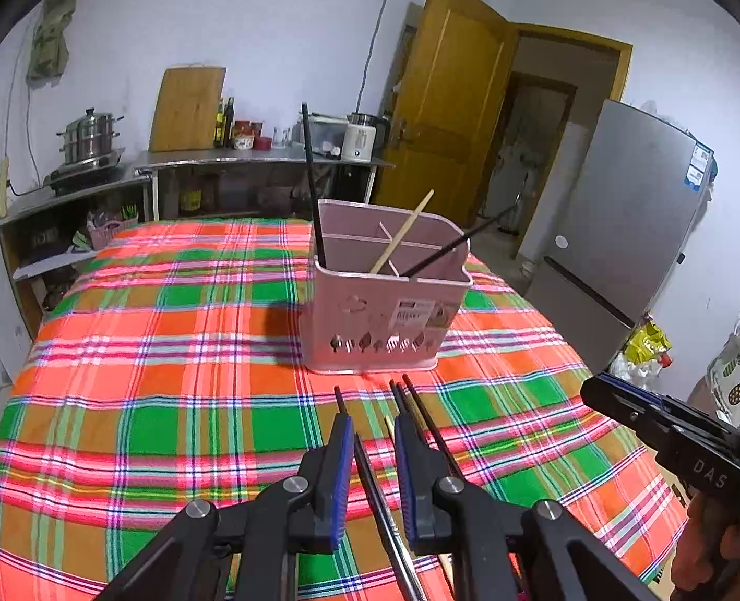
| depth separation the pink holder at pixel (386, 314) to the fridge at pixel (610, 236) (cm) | 65.2 |
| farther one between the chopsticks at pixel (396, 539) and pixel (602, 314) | pixel (602, 314) |
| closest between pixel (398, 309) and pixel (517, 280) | pixel (398, 309) |
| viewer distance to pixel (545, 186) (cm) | 265.5 |
